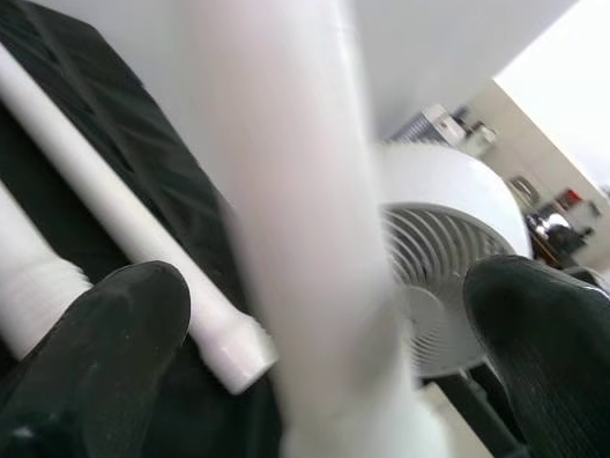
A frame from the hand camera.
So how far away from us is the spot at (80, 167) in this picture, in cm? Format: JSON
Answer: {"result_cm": 33.9}
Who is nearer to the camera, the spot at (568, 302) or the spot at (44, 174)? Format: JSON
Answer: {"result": "spot at (568, 302)"}
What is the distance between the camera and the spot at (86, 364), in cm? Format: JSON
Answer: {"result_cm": 5.9}
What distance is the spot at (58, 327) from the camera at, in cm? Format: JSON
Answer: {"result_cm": 6.7}
